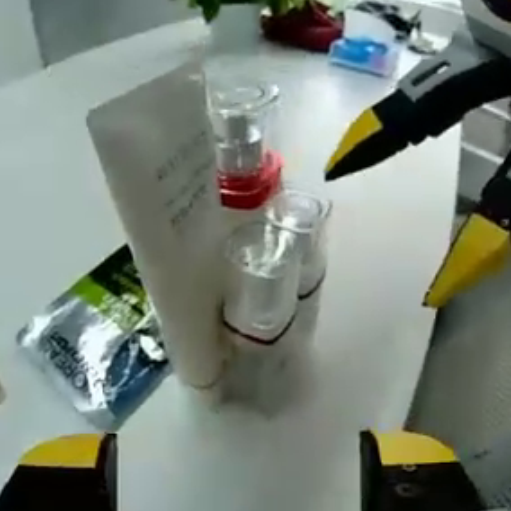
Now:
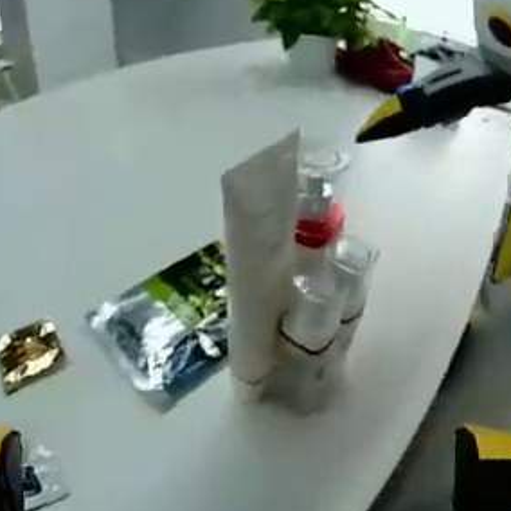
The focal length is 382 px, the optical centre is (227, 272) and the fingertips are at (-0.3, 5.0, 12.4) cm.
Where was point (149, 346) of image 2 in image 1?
[86, 359]
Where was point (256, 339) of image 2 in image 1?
[194, 331]
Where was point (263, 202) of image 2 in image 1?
[162, 149]
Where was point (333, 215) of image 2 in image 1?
[267, 165]
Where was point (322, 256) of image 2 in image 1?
[262, 219]
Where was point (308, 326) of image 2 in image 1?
[257, 309]
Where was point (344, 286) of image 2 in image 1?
[295, 253]
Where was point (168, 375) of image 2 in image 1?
[110, 390]
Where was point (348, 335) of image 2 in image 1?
[309, 314]
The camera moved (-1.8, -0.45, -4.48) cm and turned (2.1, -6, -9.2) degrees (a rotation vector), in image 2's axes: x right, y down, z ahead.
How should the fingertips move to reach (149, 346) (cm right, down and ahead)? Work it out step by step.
Match in image 1: (86, 359)
Lens distortion: too large to triangulate
Estimated depth ≈ 30.1 cm
Right of the camera ≈ -6.3 cm
Down from the camera ≈ 5.9 cm
Offset = (right, down, depth) − fingertips = (-6.3, 5.9, 30.1) − (-0.3, 5.0, 12.4) = (-6.0, 0.9, 17.7) cm
Would the fingertips close on that exact spot? no
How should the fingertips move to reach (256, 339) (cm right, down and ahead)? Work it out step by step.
Match in image 1: (194, 331)
Lens distortion: small
Corrected for the turn = (194, 331) rotated by (-2.1, 6, 9.2) degrees = (224, 342)
Disparity in x = 224 − 256 = -32 px
Pixels from centre = 224 − 227 = -3 px
Depth = (focal length × move right − pixels from centre × move ahead) ÷ disparity = (382 × (-1.8) − (-3) × (-4.48)) ÷ (-32) = (-687.6 − 13.44) ÷ (-32) = -701.04 ÷ (-32) = 21.9 cm
Right of the camera = (x − centre x) × depth ÷ focal length = (256 − 227) × 21.9 ÷ 382 = 1.7 cm
Down from the camera = (y − centre y) × depth ÷ focal length = (339 − 272) × 21.9 ÷ 382 = 3.8 cm
Offset = (right, down, depth) − fingertips = (1.7, 3.8, 21.9) − (-0.3, 5.0, 12.4) = (2.0, -1.2, 9.5) cm
Would the fingertips close on that exact spot? no
